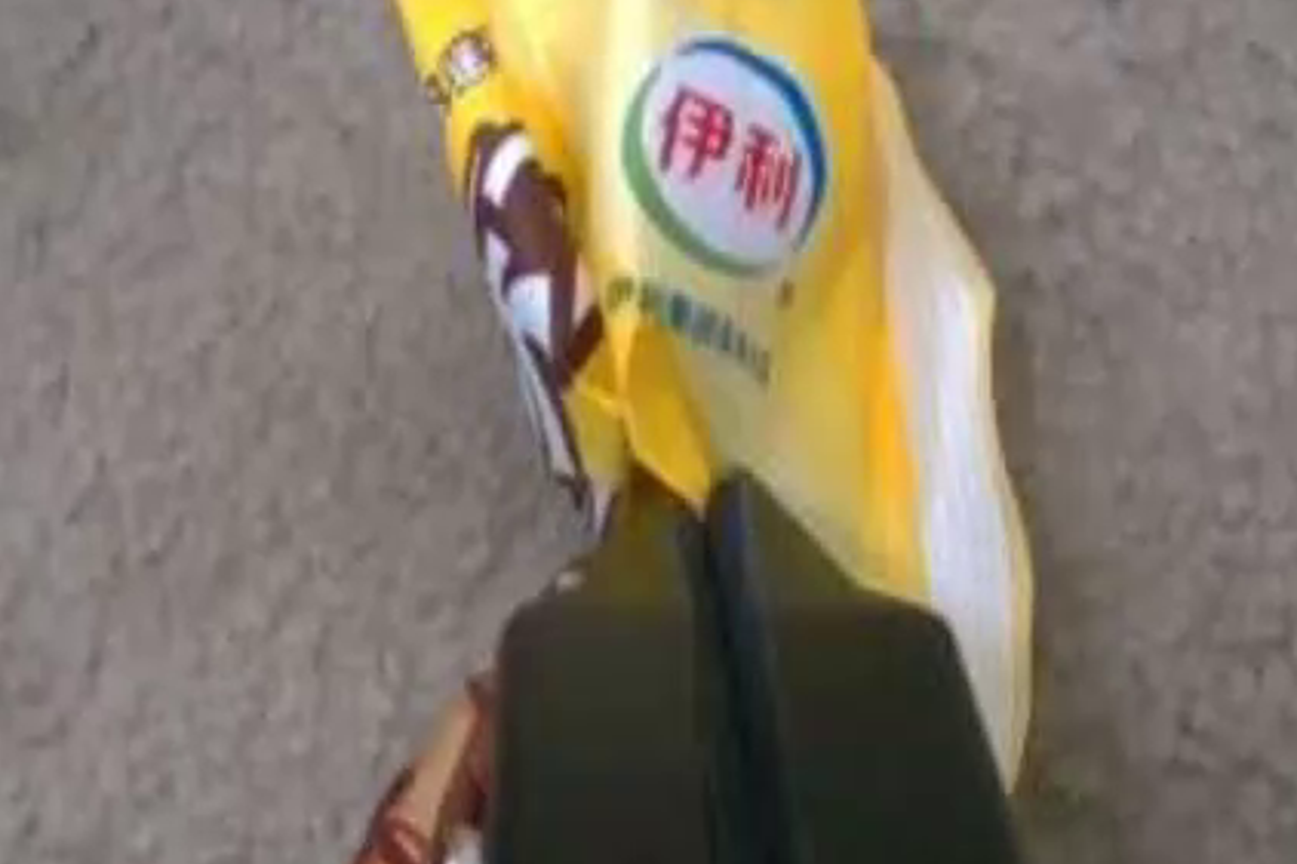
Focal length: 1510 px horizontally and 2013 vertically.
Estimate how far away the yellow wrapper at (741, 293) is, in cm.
13.6
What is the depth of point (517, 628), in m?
0.119
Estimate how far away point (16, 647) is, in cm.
15.2
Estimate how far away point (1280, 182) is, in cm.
14.5
